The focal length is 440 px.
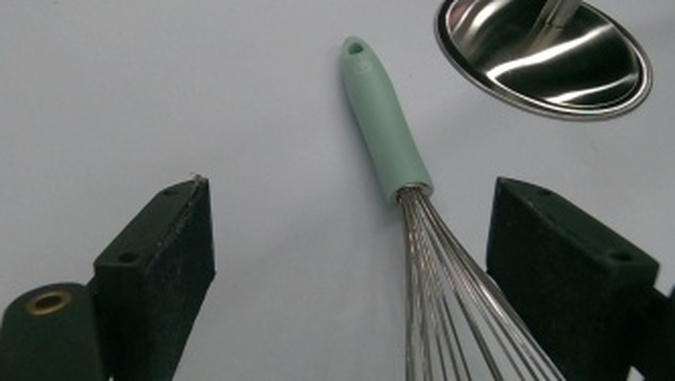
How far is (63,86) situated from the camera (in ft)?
0.769

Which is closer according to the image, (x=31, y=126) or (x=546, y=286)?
(x=546, y=286)

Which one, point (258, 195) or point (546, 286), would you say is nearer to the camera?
point (546, 286)

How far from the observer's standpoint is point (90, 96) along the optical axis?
0.232 meters

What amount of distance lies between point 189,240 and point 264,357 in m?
0.101

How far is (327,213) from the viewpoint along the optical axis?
0.210 m

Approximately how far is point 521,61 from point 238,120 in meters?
0.186

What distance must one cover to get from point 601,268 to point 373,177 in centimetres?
15.7

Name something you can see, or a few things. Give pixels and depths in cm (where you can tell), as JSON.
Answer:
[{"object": "wires", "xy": [453, 327]}, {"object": "mint-green handle", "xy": [382, 122], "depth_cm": 21.9}]

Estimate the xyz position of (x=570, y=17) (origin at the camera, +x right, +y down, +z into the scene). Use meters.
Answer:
(0.153, -0.115, 0.298)

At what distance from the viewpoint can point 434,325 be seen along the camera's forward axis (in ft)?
0.594

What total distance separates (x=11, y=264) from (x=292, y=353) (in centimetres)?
12.4

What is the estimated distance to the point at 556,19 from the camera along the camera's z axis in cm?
29.8

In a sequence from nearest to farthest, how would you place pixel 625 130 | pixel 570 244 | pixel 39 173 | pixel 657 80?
pixel 570 244 < pixel 39 173 < pixel 625 130 < pixel 657 80

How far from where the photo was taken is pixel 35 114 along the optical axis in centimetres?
22.0

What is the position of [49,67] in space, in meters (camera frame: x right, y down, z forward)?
(-0.168, -0.072, 0.241)

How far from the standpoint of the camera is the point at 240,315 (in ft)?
0.579

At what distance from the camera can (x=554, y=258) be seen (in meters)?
0.082
